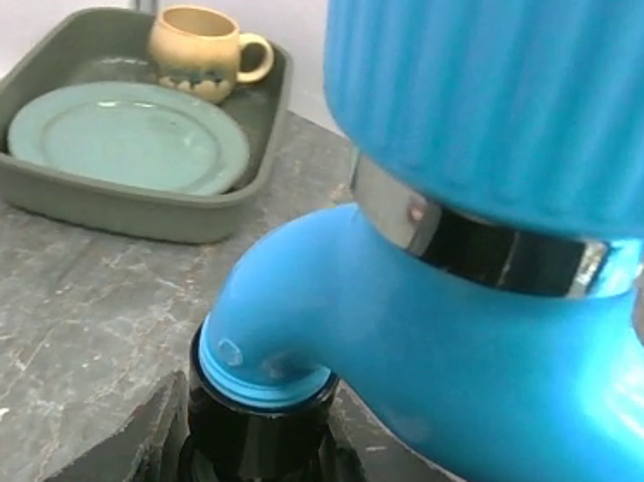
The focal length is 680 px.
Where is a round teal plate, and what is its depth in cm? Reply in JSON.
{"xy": [143, 136], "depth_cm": 65.4}
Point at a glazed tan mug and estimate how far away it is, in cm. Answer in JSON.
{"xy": [197, 45], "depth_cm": 68.1}
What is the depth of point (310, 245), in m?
0.09
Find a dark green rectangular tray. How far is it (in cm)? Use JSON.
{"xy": [99, 45], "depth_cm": 77.0}
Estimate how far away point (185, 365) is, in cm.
48.4
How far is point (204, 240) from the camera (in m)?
0.57
